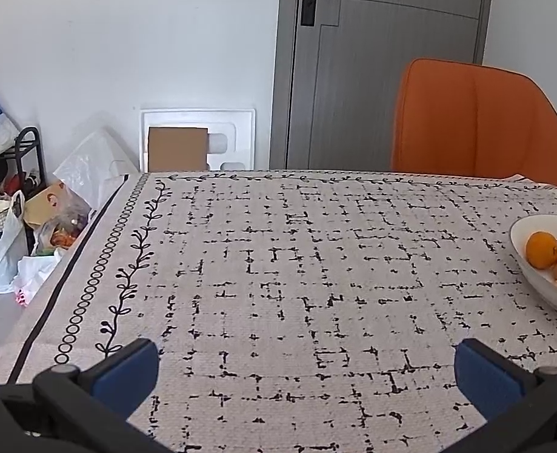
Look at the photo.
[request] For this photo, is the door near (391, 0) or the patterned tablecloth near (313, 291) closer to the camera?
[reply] The patterned tablecloth
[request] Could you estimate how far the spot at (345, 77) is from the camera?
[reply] Roughly 1.71 m
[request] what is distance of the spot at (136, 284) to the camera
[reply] Roughly 0.37 m
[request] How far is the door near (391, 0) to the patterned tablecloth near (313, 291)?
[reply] Roughly 1.59 m
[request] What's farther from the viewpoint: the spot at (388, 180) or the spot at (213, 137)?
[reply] The spot at (213, 137)
